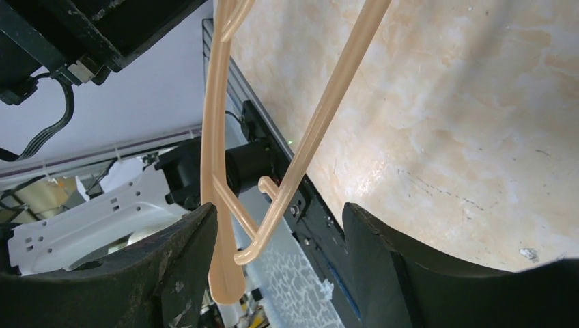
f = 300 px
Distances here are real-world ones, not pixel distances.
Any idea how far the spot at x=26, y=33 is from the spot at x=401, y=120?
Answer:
~8.6 inches
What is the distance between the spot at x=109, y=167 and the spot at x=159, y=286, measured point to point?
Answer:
~28.6 inches
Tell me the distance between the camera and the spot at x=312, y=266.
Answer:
~16.8 inches
